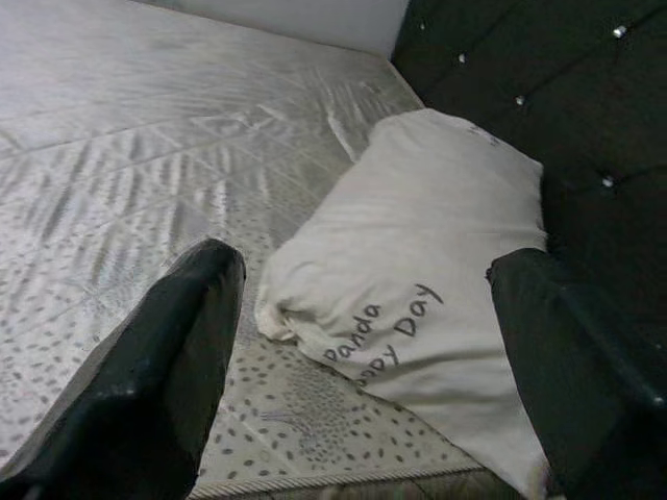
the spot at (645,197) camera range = 25.9 inches
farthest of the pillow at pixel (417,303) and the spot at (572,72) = the spot at (572,72)
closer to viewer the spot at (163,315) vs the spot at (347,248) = the spot at (163,315)
